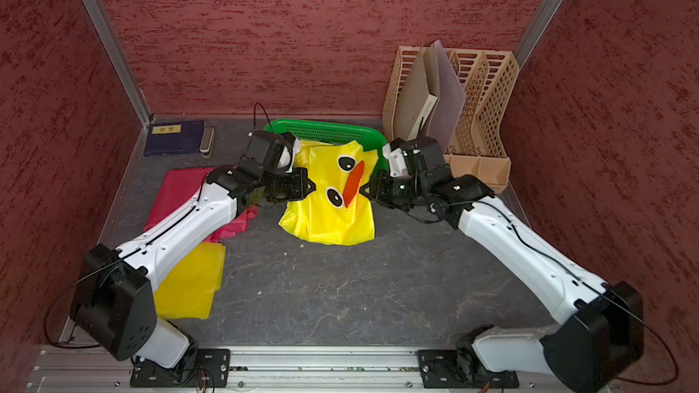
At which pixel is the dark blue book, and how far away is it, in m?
(182, 138), 1.151 m
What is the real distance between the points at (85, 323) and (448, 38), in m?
1.062
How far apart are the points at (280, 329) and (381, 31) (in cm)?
82.0
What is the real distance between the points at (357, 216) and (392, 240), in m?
0.208
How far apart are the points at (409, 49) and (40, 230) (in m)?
1.046
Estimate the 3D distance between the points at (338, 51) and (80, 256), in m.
0.902
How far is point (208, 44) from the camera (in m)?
1.044
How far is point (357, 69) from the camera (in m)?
1.118
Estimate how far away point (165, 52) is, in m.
1.070
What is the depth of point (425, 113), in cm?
90.1
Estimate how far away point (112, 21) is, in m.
0.984
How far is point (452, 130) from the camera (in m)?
0.966
